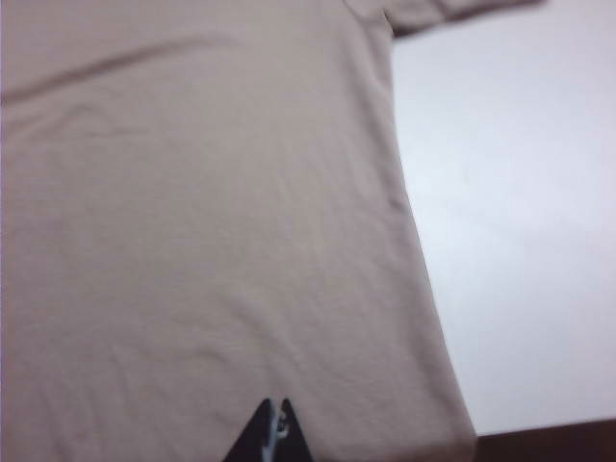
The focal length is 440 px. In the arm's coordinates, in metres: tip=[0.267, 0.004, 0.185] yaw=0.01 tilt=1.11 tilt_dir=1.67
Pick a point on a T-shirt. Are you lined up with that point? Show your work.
T-shirt: pixel (213, 257)
Where the gripper would land if lowered straight down: (349, 459)
Gap right in the picture ≈ -0.090 m
Gap up in the picture ≈ 0.120 m
Picture right, in the arm's axes = (cos(yaw), sin(yaw)) = (cos(0.01), sin(0.01)) = (1.000, 0.010)
Picture up, in the arm's axes = (-sin(yaw), cos(yaw)) = (-0.010, 1.000)
Move = gap right × picture right + gap up × picture up = -0.090 × (1.000, 0.010) + 0.120 × (-0.010, 1.000) = (-0.091, 0.119) m
Goal = tip + move = (0.267, 0.004) + (-0.091, 0.119) = (0.176, 0.123) m
Distance to move = √((-0.091)² + 0.119²) = 0.150 m
Lined up (within 0.02 m)? 0.150 ≥ 0.02, so no
